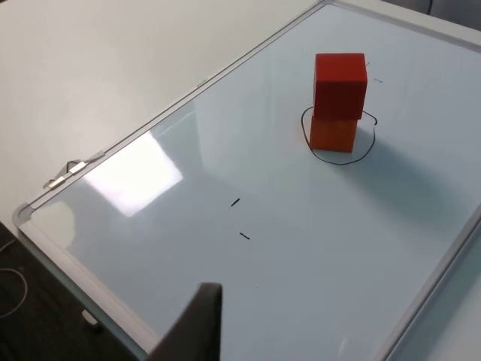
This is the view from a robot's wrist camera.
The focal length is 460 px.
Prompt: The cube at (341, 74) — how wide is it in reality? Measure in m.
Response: 0.049m

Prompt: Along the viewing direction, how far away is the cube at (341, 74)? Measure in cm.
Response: 45.3cm

